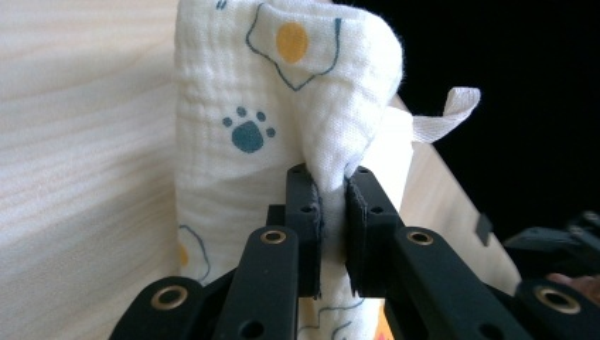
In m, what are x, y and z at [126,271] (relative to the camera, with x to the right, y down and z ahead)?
(-0.071, 0.041, 0.124)

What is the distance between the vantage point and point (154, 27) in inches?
7.40

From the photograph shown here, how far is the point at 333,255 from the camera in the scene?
93mm

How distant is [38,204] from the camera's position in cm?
11.5

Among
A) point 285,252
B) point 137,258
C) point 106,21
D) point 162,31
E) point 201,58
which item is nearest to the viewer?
point 285,252

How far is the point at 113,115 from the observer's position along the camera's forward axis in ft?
0.486

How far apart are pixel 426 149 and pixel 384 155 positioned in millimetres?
280

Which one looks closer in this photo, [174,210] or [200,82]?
[200,82]

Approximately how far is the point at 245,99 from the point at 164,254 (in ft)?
0.254

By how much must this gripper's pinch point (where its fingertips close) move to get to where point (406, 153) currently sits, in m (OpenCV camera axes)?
(0.034, -0.014, 0.012)

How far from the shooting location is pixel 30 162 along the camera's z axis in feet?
0.392

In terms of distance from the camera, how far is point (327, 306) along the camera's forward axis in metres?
0.096

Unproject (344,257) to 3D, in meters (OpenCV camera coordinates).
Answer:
(0.013, 0.026, 0.093)

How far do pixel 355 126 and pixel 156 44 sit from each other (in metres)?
0.153

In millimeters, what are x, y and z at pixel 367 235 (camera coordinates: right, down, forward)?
(17, 16, 76)

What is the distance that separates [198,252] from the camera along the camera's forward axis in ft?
0.406

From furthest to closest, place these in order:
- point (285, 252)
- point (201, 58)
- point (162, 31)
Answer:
point (162, 31) → point (201, 58) → point (285, 252)

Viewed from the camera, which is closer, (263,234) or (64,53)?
(263,234)

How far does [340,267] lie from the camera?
94 millimetres

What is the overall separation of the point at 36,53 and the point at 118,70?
1.28 inches

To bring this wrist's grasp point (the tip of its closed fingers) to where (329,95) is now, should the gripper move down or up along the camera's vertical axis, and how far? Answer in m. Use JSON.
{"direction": "up", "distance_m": 0.028}

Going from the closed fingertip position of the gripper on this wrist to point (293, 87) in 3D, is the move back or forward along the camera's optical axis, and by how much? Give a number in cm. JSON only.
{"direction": "back", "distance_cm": 2.1}

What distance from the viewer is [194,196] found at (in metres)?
0.116

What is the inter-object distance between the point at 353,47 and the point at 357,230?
0.160ft

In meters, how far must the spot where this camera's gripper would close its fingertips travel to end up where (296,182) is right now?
0.023

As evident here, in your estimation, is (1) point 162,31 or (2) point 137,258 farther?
(1) point 162,31
